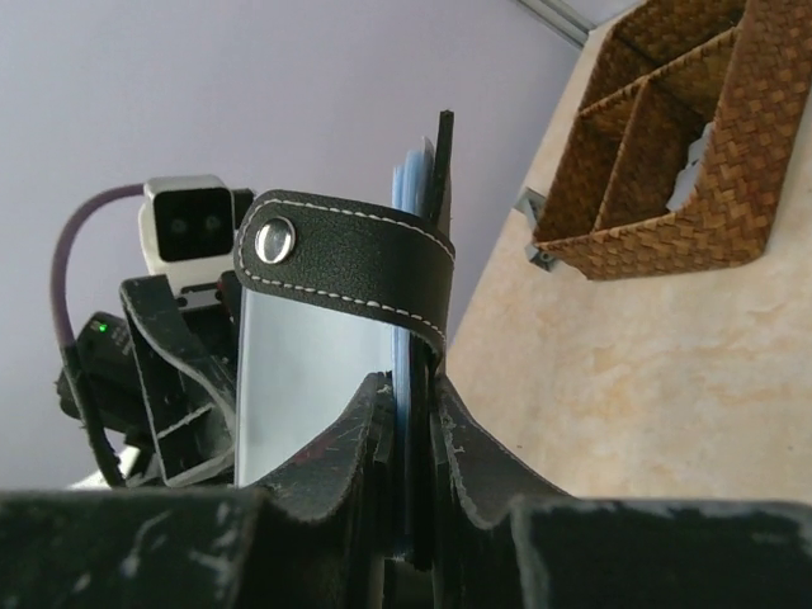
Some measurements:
Planning a pinch grasp on the snap strap: how wide is it in mm? It may not be in the frame, in which case answer "none".
23mm
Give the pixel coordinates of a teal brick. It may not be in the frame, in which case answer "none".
none
